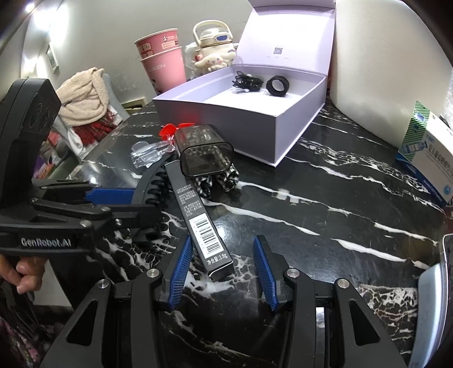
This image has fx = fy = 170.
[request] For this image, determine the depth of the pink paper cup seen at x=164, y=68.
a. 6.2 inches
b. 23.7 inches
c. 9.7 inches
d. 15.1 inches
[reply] c
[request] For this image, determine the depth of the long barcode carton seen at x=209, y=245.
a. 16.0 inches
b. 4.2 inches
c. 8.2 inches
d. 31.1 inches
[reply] b
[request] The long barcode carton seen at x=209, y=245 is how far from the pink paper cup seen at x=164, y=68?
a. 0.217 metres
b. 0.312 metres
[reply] b
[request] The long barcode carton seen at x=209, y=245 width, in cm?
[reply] 1.7 centimetres
